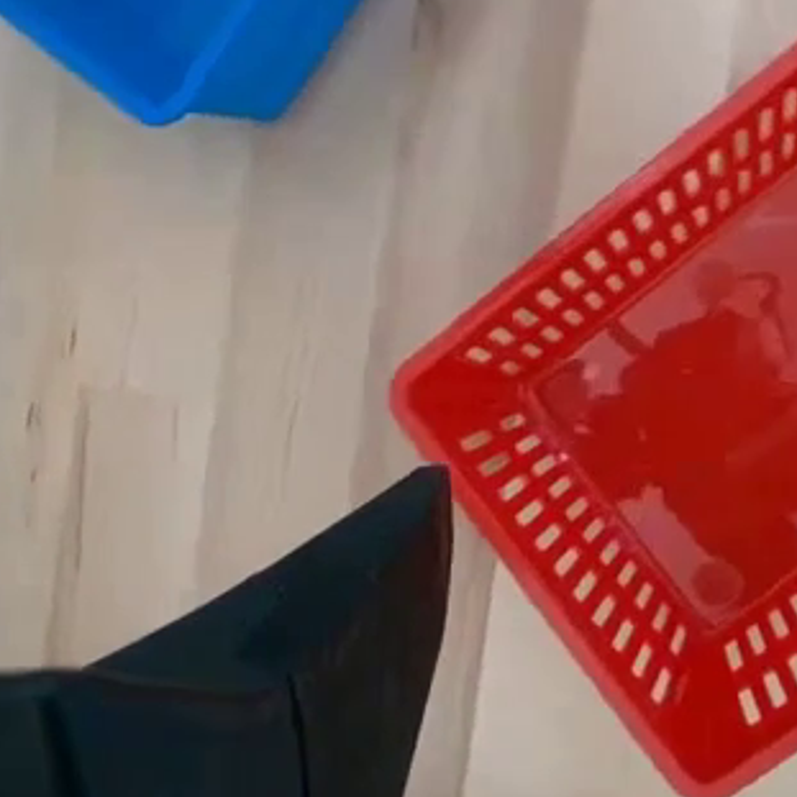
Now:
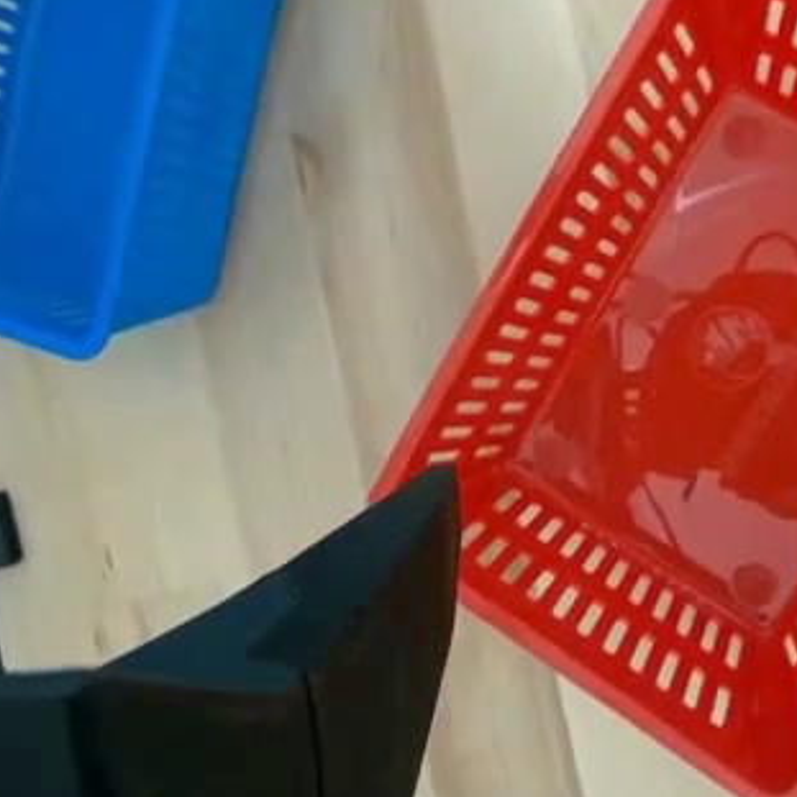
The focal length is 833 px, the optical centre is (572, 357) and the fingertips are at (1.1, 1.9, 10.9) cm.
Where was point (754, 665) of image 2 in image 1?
[693, 658]
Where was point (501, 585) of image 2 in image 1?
[495, 498]
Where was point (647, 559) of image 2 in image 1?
[622, 526]
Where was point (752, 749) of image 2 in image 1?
[683, 734]
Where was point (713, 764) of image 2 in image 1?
[648, 732]
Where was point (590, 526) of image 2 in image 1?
[579, 476]
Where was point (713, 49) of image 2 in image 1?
out of view
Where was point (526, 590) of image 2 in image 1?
[516, 513]
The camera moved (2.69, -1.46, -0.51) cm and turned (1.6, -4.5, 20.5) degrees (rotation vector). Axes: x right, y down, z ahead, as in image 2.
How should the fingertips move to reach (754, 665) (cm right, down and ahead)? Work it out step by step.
Same point in image 1: (693, 658)
Lens distortion: small
With the camera's turn undone = (693, 658) rotated by (-1.6, 4.5, -20.5) degrees = (866, 615)
Parallax in x = 866 − 754 = 112 px
Pixels from centre = 866 − 572 = 294 px
Depth = (focal length × move right − pixels from centre × move ahead) ÷ parallax = (833 × 2.69 − 294 × (-0.51)) ÷ 112 = (2240.77 − (-149.94)) ÷ 112 = 2390.71 ÷ 112 = 21.3 cm
Right of the camera = (x − centre x) × depth ÷ focal length = (754 − 572) × 21.3 ÷ 833 = 4.7 cm
Down from the camera = (y − centre y) × depth ÷ focal length = (665 − 357) × 21.3 ÷ 833 = 7.9 cm
Offset = (right, down, depth) − fingertips = (4.7, 7.9, 21.3) − (1.1, 1.9, 10.9) = (3.6, 6.0, 10.4) cm
Would closing now pinch that exact spot? no
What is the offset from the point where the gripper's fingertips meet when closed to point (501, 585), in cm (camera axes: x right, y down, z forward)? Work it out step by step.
Same point in image 1: (495, 498)
Lens distortion: small
With the camera's turn undone = (495, 498) rotated by (-1.6, 4.5, -20.5) degrees = (618, 528)
Parallax in x = 618 − 501 = 117 px
Pixels from centre = 618 − 572 = 46 px
Depth = (focal length × move right − pixels from centre × move ahead) ÷ parallax = (833 × 2.69 − 46 × (-0.51)) ÷ 117 = (2240.77 − (-23.46)) ÷ 117 = 2264.23 ÷ 117 = 19.4 cm
Right of the camera = (x − centre x) × depth ÷ focal length = (501 − 572) × 19.4 ÷ 833 = -1.7 cm
Down from the camera = (y − centre y) × depth ÷ focal length = (585 − 357) × 19.4 ÷ 833 = 5.3 cm
Offset = (right, down, depth) − fingertips = (-1.7, 5.3, 19.4) − (1.1, 1.9, 10.9) = (-2.8, 3.4, 8.5) cm
Would closing now pinch that exact spot? no
